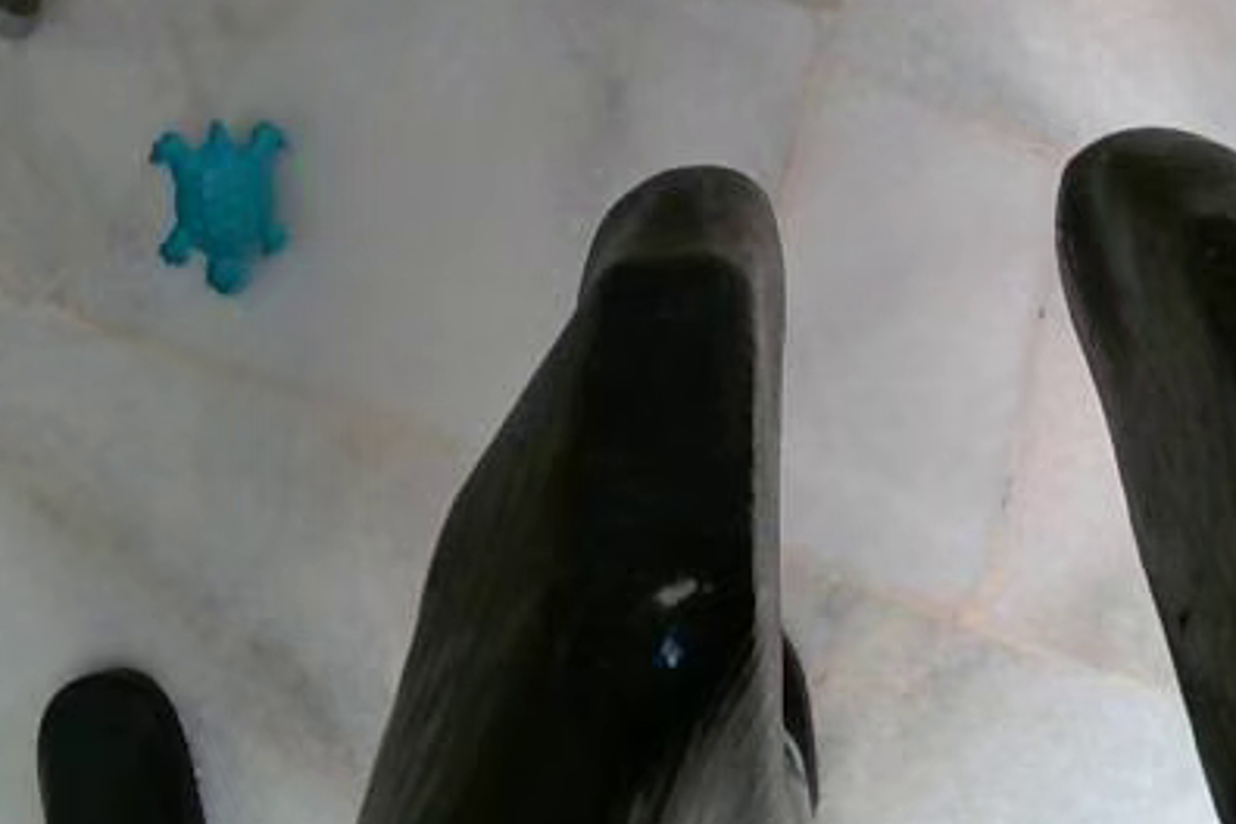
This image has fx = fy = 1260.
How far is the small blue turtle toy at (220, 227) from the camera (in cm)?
68.5
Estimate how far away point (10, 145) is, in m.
0.690
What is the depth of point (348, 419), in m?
0.658
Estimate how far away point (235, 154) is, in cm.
66.9
